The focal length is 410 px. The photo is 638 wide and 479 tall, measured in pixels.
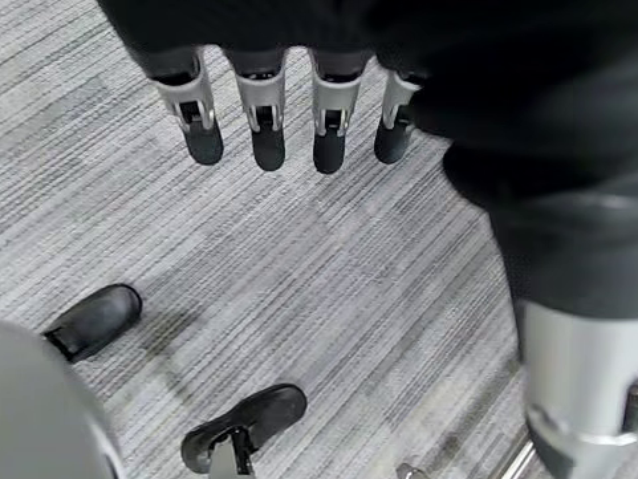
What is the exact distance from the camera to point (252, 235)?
63.8cm

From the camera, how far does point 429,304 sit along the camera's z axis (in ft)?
2.360

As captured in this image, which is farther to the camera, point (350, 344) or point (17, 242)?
point (350, 344)

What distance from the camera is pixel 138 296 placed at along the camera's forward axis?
0.572 m

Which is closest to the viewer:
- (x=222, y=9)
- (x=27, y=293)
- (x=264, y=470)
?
(x=222, y=9)

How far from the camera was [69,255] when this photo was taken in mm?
561

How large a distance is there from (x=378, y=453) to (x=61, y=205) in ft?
1.947

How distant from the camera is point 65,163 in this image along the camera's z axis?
0.573 metres

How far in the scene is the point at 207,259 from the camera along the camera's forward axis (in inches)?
24.14

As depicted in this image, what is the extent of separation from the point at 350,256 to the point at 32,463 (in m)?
0.548

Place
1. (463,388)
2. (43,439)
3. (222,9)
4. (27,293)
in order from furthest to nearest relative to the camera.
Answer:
(463,388)
(27,293)
(43,439)
(222,9)

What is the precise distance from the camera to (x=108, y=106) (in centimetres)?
59.9

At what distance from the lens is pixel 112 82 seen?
60.4 centimetres

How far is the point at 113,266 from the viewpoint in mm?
575

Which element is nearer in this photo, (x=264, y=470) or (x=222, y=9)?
(x=222, y=9)

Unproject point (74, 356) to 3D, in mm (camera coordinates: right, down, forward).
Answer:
(-306, 147, 523)

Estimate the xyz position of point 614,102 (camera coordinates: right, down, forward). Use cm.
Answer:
(3.5, -1.6, 4.9)

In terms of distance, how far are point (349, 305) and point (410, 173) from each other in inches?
10.33

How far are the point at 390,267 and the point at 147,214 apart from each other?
39.0cm

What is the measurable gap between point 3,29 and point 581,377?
0.745m

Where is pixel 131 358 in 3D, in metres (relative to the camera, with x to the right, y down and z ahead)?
(-0.255, 0.164, 0.567)

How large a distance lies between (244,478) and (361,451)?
25.7cm

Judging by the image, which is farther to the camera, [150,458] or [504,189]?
[150,458]
